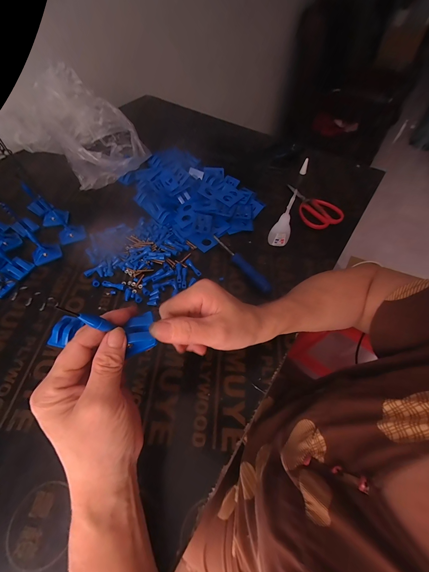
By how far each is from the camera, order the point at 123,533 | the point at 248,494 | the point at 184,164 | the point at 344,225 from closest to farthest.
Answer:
1. the point at 123,533
2. the point at 248,494
3. the point at 344,225
4. the point at 184,164

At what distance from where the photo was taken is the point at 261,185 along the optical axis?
0.502m

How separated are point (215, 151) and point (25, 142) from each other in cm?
46.9

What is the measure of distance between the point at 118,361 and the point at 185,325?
0.059 meters

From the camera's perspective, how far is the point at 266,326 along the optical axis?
9.40 inches

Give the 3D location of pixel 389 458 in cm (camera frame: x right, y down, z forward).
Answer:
(13.7, 13.5, 18.2)

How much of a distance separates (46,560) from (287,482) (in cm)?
23.5

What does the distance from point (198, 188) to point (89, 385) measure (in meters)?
0.408

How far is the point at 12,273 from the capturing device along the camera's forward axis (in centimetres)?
37.2

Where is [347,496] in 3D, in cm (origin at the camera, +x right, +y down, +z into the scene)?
(11.1, 17.6, 19.3)

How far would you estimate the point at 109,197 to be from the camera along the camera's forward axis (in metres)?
0.505

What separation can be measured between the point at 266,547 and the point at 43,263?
18.83 inches

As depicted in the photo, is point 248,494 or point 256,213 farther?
point 256,213

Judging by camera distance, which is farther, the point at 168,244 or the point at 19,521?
the point at 168,244

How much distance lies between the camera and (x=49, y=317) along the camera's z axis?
0.342 m

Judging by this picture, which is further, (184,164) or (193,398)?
(184,164)

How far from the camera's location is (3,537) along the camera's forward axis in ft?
0.711

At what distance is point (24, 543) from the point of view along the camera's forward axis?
0.703 ft

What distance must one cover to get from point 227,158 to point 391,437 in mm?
573

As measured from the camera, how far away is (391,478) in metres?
0.173

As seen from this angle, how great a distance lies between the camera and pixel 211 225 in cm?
43.7

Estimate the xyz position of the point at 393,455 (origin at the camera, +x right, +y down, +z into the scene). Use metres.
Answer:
(0.140, 0.132, 0.181)

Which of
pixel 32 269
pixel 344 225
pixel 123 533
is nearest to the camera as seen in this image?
pixel 123 533
